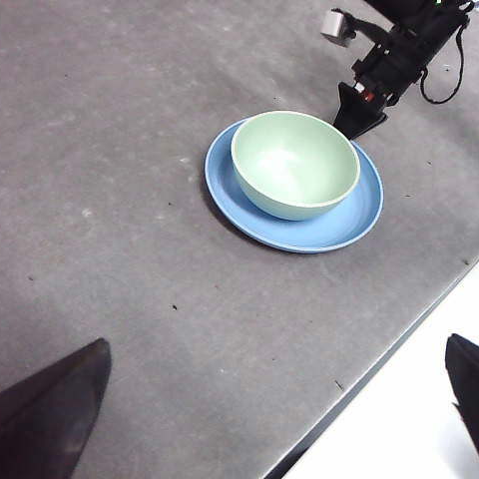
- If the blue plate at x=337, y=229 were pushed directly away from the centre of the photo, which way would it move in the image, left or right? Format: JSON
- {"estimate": "right"}
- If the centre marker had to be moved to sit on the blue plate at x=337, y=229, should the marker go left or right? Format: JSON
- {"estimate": "right"}
